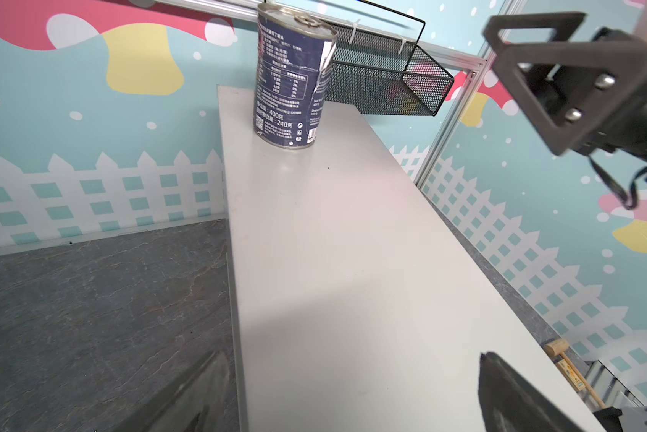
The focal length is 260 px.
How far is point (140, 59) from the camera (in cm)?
41.3
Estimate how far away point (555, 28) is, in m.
0.230
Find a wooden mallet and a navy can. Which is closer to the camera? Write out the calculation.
Wooden mallet: pixel (555, 348), depth: about 64.3 cm
Navy can: pixel (296, 39), depth: about 21.9 cm
Depths: 21.9 < 64.3
Closer: navy can
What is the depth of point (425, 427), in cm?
13.8
